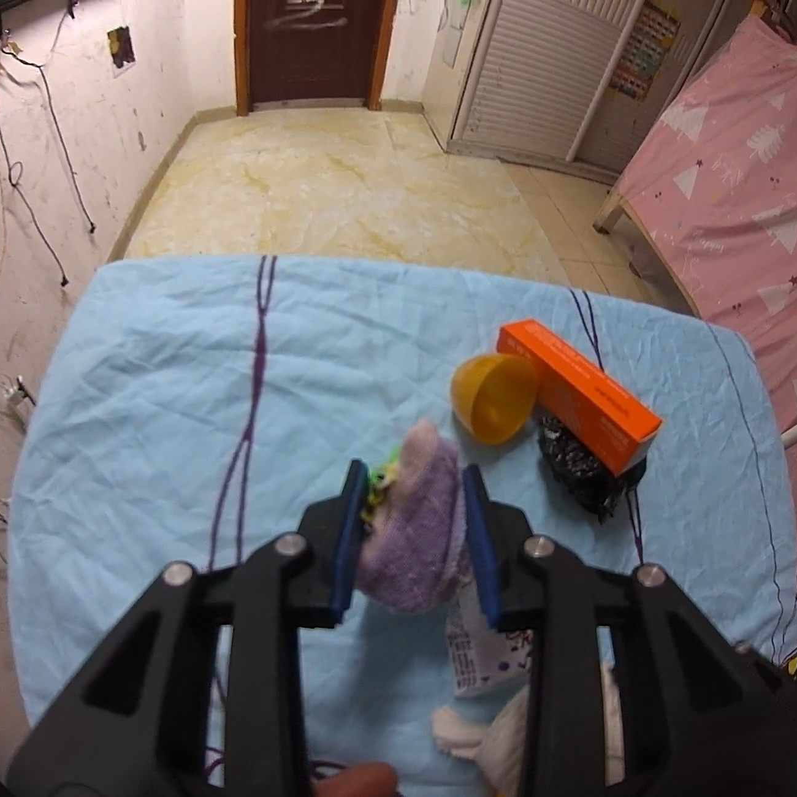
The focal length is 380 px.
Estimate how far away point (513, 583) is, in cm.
7.1
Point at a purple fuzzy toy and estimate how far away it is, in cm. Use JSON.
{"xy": [414, 540], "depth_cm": 10.2}
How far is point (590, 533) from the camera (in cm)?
16.9
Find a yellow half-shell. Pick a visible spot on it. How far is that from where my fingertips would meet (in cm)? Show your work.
Where the fingertips would meet: at (412, 485), depth ≈ 13.1 cm
Yellow half-shell: at (494, 399), depth ≈ 16.2 cm
Ahead = object depth - fingertip depth = 16.2 - 13.1 = 3.1 cm
Right of the fingertips ≈ 3.5 cm
Down from the fingertips ≈ -2.9 cm
Distance = √(ahead² + right² + down²) = √(3.1² + 3.5² + (-2.9)²) = 5.5 cm
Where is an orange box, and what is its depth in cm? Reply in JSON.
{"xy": [580, 387], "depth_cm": 15.4}
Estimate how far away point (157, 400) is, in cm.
15.9
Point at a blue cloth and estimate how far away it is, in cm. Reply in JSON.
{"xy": [163, 399], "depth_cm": 16.0}
